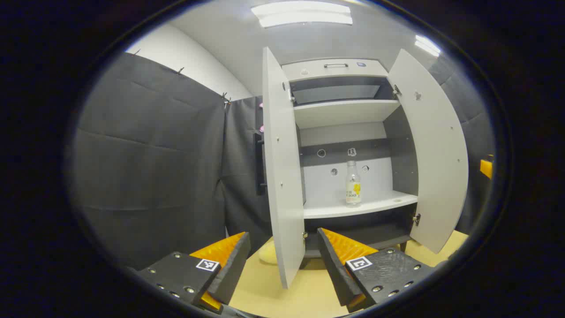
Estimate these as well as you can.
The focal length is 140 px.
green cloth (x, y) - Not in view
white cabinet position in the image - x=340, y=112
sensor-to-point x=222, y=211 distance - 98.5 cm
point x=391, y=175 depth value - 62.8 cm
